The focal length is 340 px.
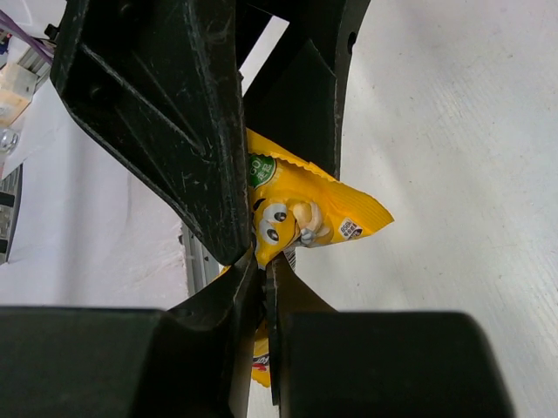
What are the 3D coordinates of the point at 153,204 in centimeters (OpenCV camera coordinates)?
(-15.9, -1.3, 43.1)

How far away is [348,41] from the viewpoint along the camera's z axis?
5.73 inches

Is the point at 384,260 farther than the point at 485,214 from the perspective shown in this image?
Yes

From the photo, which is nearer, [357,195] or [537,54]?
[357,195]

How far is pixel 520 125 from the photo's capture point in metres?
0.224

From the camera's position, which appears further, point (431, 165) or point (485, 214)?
point (431, 165)

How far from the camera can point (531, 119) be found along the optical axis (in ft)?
0.727

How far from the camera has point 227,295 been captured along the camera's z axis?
0.089 meters

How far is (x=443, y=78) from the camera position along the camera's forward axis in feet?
0.863

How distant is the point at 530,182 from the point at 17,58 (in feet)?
3.780

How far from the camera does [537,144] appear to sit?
216mm

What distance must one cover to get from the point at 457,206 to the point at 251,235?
17.9 centimetres

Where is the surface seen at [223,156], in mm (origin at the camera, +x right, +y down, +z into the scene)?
(-16, -17, 100)

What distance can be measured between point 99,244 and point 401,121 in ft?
1.431

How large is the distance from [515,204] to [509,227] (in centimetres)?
1.6

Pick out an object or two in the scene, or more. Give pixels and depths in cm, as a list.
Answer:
- yellow packet (305, 210): 12.1 cm

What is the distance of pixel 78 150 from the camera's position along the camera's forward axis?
0.630 metres

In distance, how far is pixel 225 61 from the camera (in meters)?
0.093
